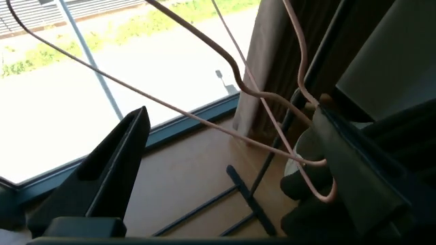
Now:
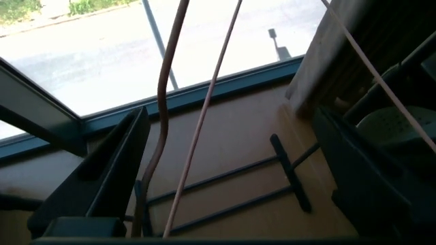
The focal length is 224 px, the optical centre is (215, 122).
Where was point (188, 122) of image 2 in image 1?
[142, 168]
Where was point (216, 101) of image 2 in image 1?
[170, 141]
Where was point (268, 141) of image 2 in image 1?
[225, 173]
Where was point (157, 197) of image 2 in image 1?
out of view
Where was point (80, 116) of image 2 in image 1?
[16, 183]
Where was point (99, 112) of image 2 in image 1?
[40, 174]
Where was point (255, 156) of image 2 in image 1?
[215, 190]
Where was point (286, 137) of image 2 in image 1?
[241, 166]
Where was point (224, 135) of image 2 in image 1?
[181, 175]
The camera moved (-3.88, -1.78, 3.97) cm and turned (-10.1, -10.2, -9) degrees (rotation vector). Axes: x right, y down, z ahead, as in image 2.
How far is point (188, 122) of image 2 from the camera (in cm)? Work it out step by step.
In image 1: (142, 168)
Lens distortion: small
With the camera's turn undone = (142, 168) rotated by (10.1, 10.2, 9) degrees = (182, 119)
Shift in x = 182 - 188 = -6 px, too small to triangulate
Depth ≈ 129.6 cm
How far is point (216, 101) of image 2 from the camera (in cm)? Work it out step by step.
In image 1: (170, 141)
Lens distortion: small
With the camera's turn undone = (170, 141) rotated by (10.1, 10.2, 9) degrees = (211, 97)
Shift in x = 211 - 216 = -5 px, too small to triangulate
Depth ≈ 135.6 cm
